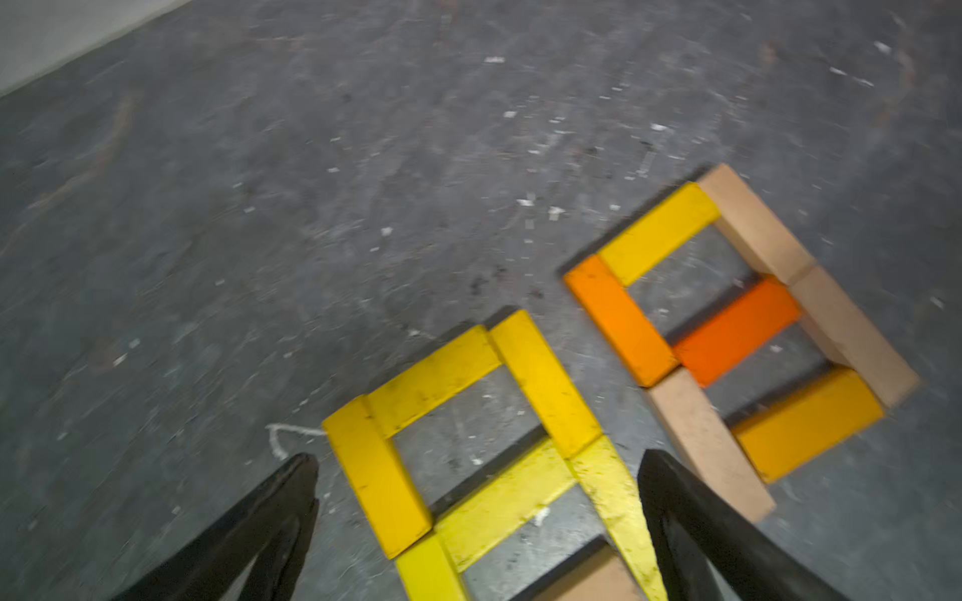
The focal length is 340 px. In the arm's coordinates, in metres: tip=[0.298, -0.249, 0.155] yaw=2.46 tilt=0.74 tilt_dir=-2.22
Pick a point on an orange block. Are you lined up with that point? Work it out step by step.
Orange block: at (643, 349)
Spot straight below the gripper: (486, 424)
Gap right in the image ≈ 0.106 m
Gap up in the image ≈ 0.046 m
Image right, in the arm's axes = (cos(yaw), sin(yaw)) = (cos(2.46), sin(2.46)) = (-0.777, 0.630)
Image up, in the arm's axes = (-sin(yaw), cos(yaw)) = (-0.630, -0.777)
Move = gap right × image right + gap up × image up = 0.106 × (-0.777, 0.630) + 0.046 × (-0.630, -0.777) = (-0.111, 0.031) m
Target = tip + move = (0.298, -0.249) + (-0.111, 0.031) = (0.187, -0.218) m
Length of the move = √((-0.111)² + 0.031²) = 0.115 m
Lined up (within 0.02 m)? 0.115 ≥ 0.02, so no
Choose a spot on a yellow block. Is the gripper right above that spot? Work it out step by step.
Yellow block: at (686, 211)
Spot straight below the gripper: (486, 424)
Gap right in the image ≈ 0.147 m
Gap up in the image ≈ 0.138 m
Image right, in the arm's axes = (cos(yaw), sin(yaw)) = (cos(2.46), sin(2.46)) = (-0.777, 0.630)
Image up, in the arm's axes = (-sin(yaw), cos(yaw)) = (-0.630, -0.777)
Move = gap right × image right + gap up × image up = 0.147 × (-0.777, 0.630) + 0.138 × (-0.630, -0.777) = (-0.201, -0.015) m
Target = tip + move = (0.298, -0.249) + (-0.201, -0.015) = (0.097, -0.264) m
Length of the move = √((-0.201)² + (-0.015)²) = 0.202 m
Lined up (within 0.02 m)? 0.202 ≥ 0.02, so no
